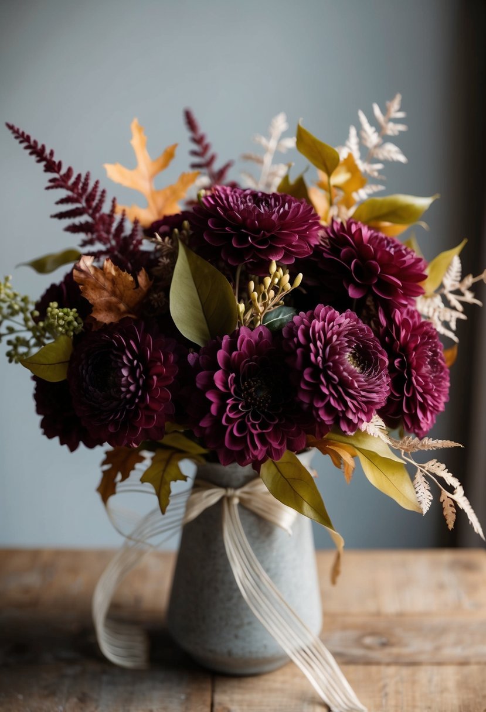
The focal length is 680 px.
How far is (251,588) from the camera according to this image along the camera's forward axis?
62 cm

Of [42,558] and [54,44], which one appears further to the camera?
[54,44]

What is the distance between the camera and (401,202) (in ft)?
2.11

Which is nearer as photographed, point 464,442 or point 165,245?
point 165,245

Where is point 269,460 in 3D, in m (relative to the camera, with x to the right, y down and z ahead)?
(0.02, 0.08, 0.54)

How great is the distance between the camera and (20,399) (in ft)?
4.03

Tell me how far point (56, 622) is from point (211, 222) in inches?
20.8

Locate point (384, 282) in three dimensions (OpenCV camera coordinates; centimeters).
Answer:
(11, -6, 54)

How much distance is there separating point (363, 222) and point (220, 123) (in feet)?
1.91

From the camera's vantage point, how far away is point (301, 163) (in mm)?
1146

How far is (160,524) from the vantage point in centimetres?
71

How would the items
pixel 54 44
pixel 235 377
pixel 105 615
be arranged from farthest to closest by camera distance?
pixel 54 44 → pixel 105 615 → pixel 235 377

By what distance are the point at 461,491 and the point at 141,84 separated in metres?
0.89

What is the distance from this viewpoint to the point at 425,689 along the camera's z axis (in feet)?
2.21

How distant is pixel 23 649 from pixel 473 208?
37.9 inches

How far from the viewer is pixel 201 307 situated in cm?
54

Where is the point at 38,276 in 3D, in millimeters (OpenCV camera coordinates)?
(-357, -140, 1187)

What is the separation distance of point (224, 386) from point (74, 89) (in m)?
0.82

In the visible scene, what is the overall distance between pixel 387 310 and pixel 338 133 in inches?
27.0

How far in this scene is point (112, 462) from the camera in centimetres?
62

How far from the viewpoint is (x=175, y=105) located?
1.13 metres

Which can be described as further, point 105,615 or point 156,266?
point 105,615

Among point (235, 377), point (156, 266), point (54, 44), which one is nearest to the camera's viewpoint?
point (235, 377)
